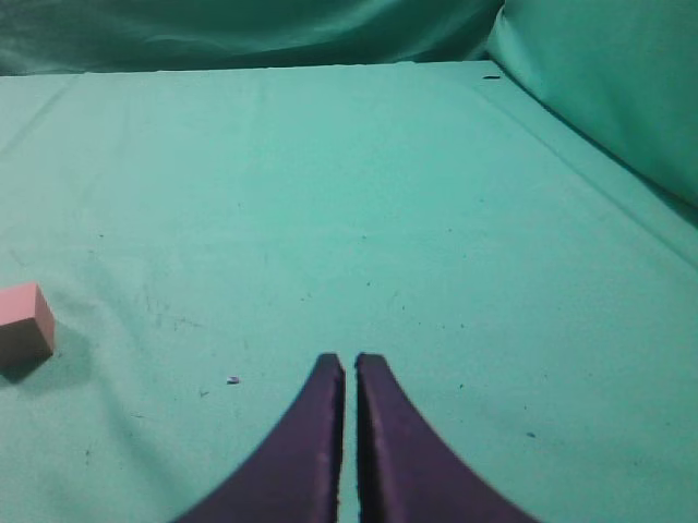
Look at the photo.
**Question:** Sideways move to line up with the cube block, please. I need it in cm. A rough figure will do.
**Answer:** left: 17

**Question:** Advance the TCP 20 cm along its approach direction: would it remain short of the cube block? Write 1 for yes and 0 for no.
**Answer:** 0

